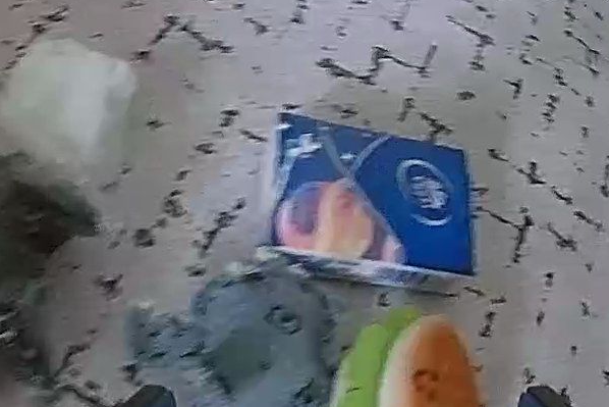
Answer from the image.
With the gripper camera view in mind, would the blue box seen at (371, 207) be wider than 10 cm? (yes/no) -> No.
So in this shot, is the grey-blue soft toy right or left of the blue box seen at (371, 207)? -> left
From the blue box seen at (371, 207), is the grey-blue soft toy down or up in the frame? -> down
